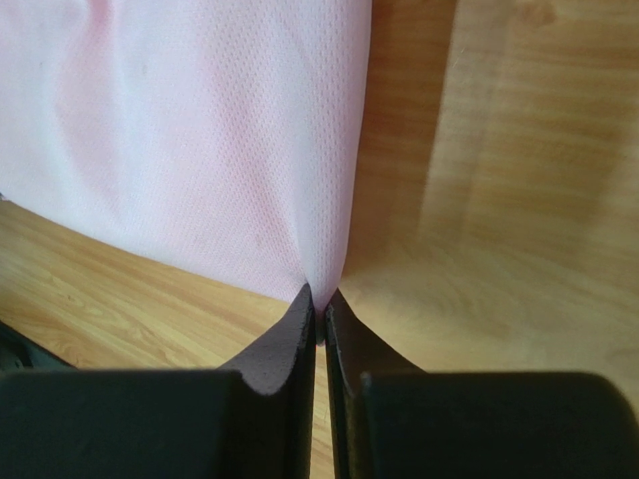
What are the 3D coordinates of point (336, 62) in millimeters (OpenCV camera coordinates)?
(5, -47, 115)

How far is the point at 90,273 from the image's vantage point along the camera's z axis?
263 millimetres

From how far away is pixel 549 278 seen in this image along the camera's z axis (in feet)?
0.398

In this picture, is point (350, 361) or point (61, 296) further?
point (61, 296)

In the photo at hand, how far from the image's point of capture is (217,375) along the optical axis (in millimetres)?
33

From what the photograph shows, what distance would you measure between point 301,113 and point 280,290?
7.0 centimetres

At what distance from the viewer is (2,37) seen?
18.6cm

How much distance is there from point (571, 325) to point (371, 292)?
0.064m

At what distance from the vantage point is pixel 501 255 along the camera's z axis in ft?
0.411

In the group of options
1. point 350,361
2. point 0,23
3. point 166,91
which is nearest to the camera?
point 350,361

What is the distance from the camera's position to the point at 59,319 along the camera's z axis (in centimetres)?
32.1

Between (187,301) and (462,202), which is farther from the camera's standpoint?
(187,301)

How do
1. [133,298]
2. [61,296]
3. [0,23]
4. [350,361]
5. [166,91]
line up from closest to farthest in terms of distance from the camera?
[350,361]
[166,91]
[0,23]
[133,298]
[61,296]

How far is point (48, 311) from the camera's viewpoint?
32.5 centimetres

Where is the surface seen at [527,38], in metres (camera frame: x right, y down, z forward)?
(0.049, -0.047, 0.100)

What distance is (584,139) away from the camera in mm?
102

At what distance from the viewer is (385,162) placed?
0.132 meters

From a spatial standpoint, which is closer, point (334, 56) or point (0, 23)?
point (334, 56)

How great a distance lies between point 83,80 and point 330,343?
0.501 feet

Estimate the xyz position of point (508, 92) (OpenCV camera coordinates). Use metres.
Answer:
(0.047, -0.037, 0.107)

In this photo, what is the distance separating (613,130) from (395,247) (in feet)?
0.224

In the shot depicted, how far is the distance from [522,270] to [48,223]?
264mm

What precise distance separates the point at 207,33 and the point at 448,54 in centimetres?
7.3
